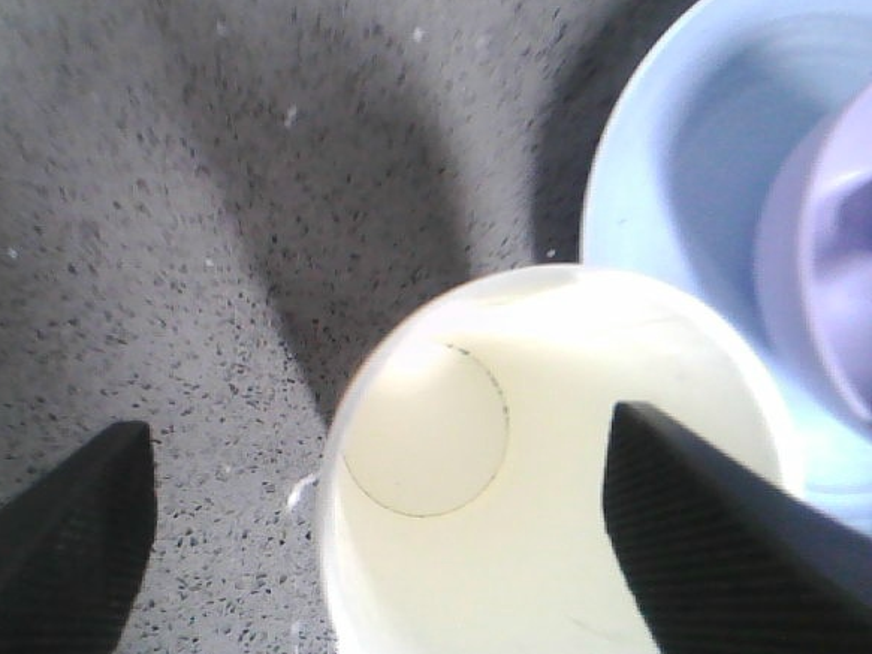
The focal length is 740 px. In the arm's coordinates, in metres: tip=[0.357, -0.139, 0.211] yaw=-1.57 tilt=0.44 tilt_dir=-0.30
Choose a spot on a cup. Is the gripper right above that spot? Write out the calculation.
Cup: pixel (464, 545)
Spot straight below the gripper: (361, 433)
Error right in the picture ≈ 0.042 m
Error up in the picture ≈ -0.047 m
Picture right, in the arm's axes = (cos(yaw), sin(yaw)) = (cos(-1.57), sin(-1.57)) = (0.001, -1.000)
Picture up, in the arm's axes = (-sin(yaw), cos(yaw)) = (1.000, 0.001)
Move = error right × picture right + error up × picture up = 0.042 × (0.001, -1.000) + (-0.047) × (1.000, 0.001) = (-0.047, -0.042) m
Goal = tip + move = (0.357, -0.139) + (-0.047, -0.042) = (0.310, -0.181) m
Length of the move = √((-0.047)² + (-0.042)²) = 0.063 m
Lined up (within 0.02 m)? 0.063 ≥ 0.02, so no
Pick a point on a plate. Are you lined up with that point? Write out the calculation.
Plate: pixel (771, 54)
Spot straight below the gripper: (361, 433)
Error right in the picture ≈ 0.161 m
Error up in the picture ≈ 0.115 m
Picture right, in the arm's axes = (cos(yaw), sin(yaw)) = (cos(-1.57), sin(-1.57)) = (0.001, -1.000)
Picture up, in the arm's axes = (-sin(yaw), cos(yaw)) = (1.000, 0.001)
Move = error right × picture right + error up × picture up = 0.161 × (0.001, -1.000) + 0.115 × (1.000, 0.001) = (0.115, -0.161) m
Goal = tip + move = (0.357, -0.139) + (0.115, -0.161) = (0.472, -0.300) m
Length of the move = √(0.115² + (-0.161)²) = 0.198 m
Lined up (within 0.02 m)? 0.198 ≥ 0.02, so no
